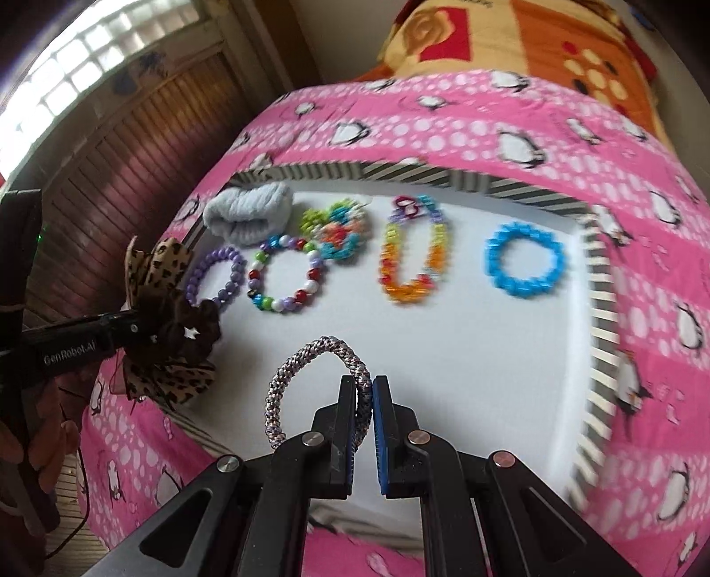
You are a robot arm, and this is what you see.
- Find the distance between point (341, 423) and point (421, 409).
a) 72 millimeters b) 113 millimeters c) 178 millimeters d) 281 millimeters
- a) 72 millimeters
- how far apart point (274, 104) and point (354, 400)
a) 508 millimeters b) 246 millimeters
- a) 508 millimeters
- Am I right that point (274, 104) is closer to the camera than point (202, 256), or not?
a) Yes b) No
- b) No
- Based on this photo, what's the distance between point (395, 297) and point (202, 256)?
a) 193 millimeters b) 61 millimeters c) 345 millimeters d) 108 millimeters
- a) 193 millimeters
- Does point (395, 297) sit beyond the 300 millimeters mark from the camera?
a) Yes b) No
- b) No
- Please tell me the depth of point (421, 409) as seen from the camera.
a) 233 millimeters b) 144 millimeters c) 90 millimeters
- b) 144 millimeters
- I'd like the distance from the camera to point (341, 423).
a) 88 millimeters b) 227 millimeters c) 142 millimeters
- a) 88 millimeters
